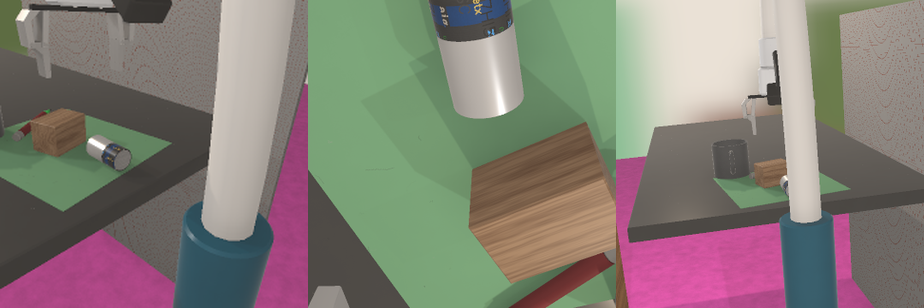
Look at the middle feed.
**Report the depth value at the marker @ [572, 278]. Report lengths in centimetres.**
I'd estimate 28.6 cm.

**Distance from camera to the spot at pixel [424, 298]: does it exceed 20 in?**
nope

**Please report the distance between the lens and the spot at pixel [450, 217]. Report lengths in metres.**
It's 0.277 m away.

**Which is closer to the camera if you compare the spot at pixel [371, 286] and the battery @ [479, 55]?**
It's the battery @ [479, 55].

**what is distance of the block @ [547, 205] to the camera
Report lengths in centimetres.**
Roughly 20.4 cm from the viewpoint.

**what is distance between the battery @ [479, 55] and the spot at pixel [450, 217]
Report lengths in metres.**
Just about 0.125 m.

